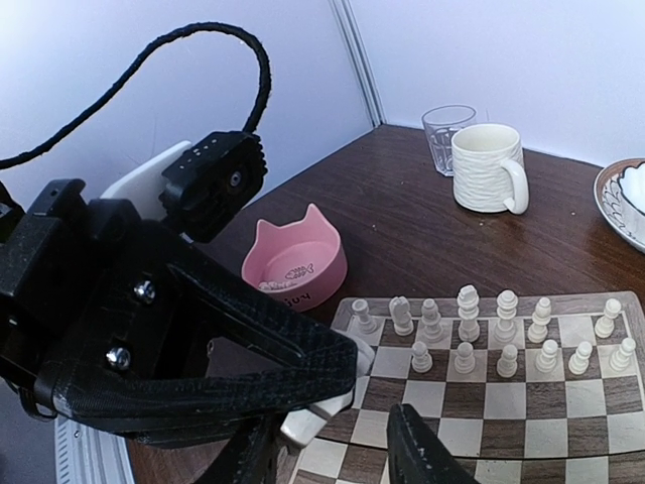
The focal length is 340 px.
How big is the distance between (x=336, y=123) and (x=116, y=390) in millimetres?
761

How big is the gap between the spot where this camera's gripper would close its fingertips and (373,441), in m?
0.154

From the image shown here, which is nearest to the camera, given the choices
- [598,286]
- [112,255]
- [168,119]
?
[112,255]

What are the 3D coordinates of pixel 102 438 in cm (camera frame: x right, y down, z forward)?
(-26.6, 23.5, 29.6)

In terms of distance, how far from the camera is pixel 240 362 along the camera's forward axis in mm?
343

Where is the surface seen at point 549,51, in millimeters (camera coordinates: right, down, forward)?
(330, -278, 381)

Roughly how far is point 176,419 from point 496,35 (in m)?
0.609

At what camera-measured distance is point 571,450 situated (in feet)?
0.501

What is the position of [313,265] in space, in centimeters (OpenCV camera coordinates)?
(-1.7, 3.2, 41.9)

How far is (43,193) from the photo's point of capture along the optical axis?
0.081 metres

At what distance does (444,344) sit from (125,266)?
0.242 m

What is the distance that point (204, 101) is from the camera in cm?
58.0

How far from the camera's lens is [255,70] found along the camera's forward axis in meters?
0.620

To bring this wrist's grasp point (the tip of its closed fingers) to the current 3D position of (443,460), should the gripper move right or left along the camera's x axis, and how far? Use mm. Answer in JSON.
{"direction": "right", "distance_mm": 24}

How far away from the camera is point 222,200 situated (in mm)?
153

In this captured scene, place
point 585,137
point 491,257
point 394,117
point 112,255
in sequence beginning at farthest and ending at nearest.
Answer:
point 394,117
point 585,137
point 491,257
point 112,255

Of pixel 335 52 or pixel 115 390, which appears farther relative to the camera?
pixel 335 52

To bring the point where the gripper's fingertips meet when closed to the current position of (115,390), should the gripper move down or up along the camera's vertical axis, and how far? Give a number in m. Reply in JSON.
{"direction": "up", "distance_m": 0.017}

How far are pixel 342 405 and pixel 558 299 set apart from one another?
0.253 m

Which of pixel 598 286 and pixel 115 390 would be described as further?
pixel 598 286

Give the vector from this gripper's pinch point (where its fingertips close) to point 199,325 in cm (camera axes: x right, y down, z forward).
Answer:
(-4.9, -2.3, 2.5)

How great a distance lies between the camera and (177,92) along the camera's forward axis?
548 millimetres

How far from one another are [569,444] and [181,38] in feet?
2.447

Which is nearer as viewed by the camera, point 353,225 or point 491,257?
point 491,257

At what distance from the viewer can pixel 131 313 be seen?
0.269 ft

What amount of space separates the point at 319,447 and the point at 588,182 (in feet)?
1.527

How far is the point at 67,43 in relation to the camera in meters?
0.390
